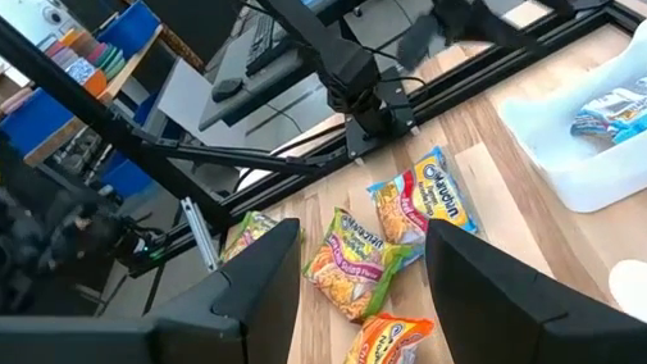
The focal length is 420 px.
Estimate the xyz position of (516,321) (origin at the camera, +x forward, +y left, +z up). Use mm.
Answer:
(65, -30, -22)

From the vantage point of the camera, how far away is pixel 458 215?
48.3 centimetres

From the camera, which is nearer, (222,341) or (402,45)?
(222,341)

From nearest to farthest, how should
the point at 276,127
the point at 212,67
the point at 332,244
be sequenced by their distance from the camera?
1. the point at 332,244
2. the point at 276,127
3. the point at 212,67

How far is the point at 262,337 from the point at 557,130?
514 mm

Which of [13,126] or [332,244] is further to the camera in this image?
[13,126]

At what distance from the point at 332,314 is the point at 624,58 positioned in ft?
1.481

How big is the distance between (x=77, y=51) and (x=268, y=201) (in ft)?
6.470

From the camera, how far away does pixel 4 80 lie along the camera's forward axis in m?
3.160

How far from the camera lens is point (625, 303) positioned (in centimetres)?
30.2

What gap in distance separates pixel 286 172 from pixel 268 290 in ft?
2.236

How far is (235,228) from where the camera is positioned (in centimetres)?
80.2

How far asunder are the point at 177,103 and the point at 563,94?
2570 mm

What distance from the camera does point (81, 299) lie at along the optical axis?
2.810 meters

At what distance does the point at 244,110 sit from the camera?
112.8 cm

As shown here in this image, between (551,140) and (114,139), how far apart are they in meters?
0.633

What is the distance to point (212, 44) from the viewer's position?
12.740 feet

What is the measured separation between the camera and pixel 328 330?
0.524m

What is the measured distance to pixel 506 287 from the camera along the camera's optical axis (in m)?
0.069

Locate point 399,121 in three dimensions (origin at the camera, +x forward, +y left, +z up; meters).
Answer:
(0.674, -0.123, 0.100)

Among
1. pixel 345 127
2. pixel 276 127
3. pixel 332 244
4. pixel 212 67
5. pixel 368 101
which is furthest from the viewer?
pixel 212 67

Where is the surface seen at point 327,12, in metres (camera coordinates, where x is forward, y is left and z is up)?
(1.015, -0.009, 0.424)

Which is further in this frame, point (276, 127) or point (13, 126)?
point (276, 127)
